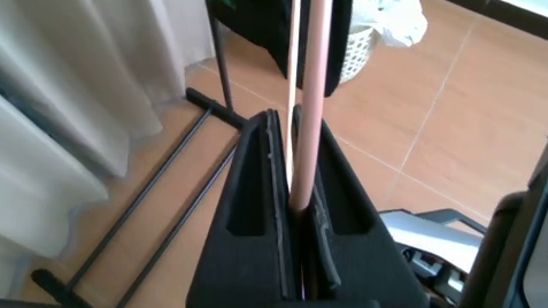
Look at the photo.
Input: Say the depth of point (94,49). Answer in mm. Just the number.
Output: 855
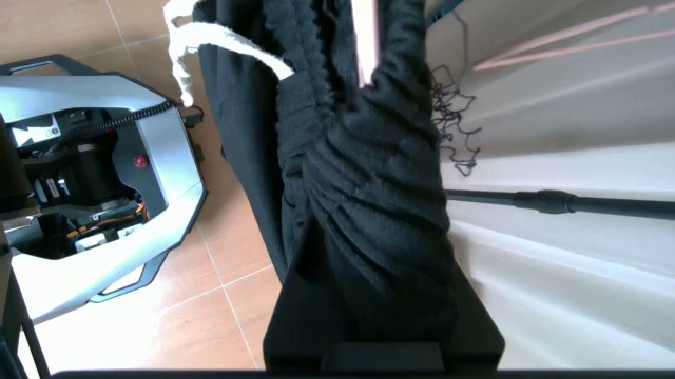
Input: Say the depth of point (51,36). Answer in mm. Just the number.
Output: 964
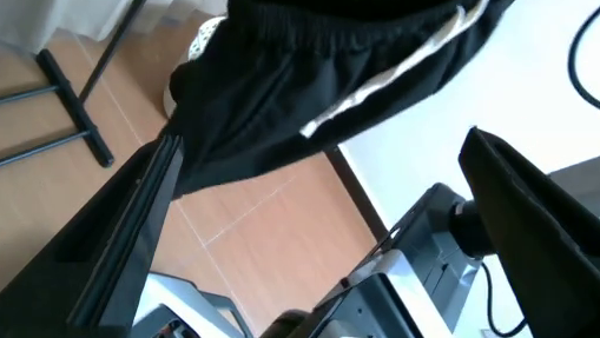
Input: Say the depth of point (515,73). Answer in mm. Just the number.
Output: 1338
